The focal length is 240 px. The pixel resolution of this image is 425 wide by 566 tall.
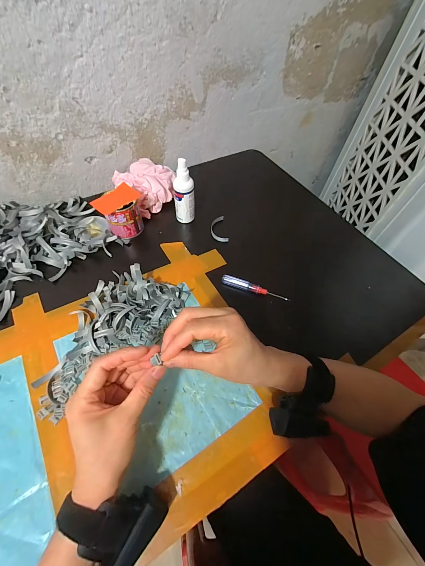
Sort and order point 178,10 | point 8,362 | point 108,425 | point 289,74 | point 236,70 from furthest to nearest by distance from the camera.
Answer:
point 289,74, point 236,70, point 178,10, point 8,362, point 108,425

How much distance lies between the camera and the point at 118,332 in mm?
367

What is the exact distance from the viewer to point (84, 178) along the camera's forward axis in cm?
51.8

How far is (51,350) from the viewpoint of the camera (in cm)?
35.7

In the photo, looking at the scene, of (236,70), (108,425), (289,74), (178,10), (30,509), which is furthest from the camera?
(289,74)

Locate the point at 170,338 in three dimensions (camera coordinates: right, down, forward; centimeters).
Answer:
(-4.4, 5.9, 25.6)

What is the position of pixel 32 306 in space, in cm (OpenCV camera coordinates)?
(-29.6, 3.8, 39.6)

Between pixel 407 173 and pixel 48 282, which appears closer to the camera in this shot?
pixel 48 282

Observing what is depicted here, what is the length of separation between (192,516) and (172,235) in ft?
1.493

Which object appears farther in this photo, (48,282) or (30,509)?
(48,282)

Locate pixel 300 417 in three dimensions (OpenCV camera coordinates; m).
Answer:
(0.102, 0.157, 0.280)

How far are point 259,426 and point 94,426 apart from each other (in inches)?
8.07

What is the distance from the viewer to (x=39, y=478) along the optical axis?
0.906 feet

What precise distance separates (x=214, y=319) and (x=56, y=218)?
1.332ft

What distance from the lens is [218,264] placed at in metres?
0.460

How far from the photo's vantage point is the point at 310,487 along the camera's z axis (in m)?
0.744

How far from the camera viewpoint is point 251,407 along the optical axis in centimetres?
32.9

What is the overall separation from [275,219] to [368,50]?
1.692 ft

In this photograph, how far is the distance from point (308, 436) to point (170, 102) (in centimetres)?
62.5

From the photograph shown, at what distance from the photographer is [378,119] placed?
0.638 metres

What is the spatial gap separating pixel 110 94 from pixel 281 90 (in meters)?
0.433

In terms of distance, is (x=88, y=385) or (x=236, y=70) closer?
(x=88, y=385)

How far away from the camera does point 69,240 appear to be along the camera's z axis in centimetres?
45.4
